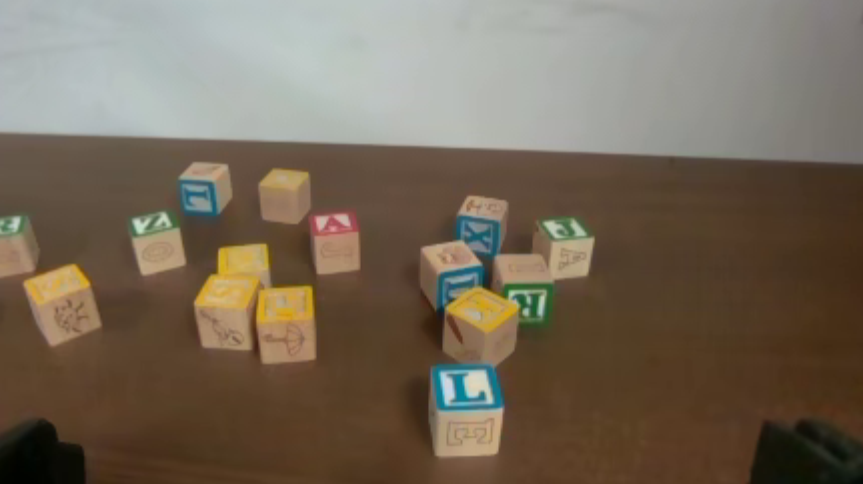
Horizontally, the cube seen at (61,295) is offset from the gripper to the left.
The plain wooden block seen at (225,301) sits 28.5 centimetres from the gripper's fingertips.
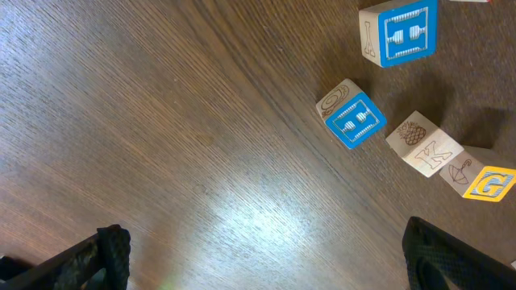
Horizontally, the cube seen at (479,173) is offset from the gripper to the right.
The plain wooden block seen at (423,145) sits 14.1 centimetres from the gripper's fingertips.
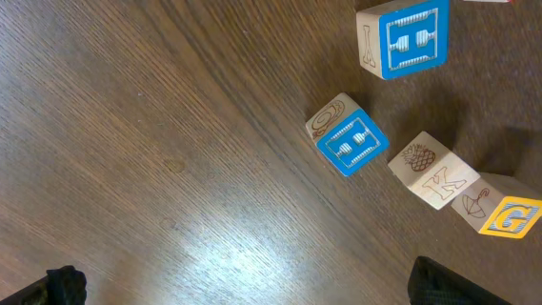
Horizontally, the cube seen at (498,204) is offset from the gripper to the right.
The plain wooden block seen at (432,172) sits 14.1 centimetres from the gripper's fingertips.
